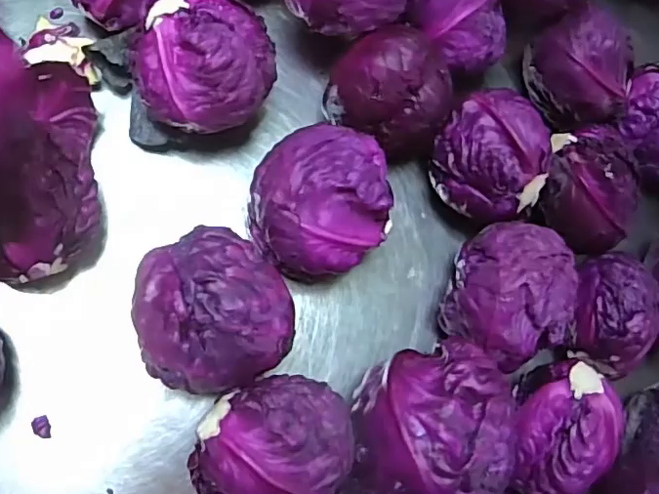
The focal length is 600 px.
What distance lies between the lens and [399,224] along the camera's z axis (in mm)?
511

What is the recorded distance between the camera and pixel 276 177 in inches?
16.05

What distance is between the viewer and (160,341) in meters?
0.354

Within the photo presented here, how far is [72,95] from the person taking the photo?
417mm

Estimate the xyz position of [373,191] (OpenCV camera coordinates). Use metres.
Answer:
(0.030, -0.036, 0.401)

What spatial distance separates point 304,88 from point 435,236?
0.170 metres

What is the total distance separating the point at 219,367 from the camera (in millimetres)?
362

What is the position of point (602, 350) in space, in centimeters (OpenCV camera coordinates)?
(22.8, 8.2, 44.4)

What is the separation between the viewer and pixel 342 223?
0.413 m

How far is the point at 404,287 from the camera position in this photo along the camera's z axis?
495 millimetres

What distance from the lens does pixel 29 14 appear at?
0.459 metres

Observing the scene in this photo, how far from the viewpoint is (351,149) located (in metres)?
0.411

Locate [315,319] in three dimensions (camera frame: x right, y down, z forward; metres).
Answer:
(-0.010, 0.056, 0.473)
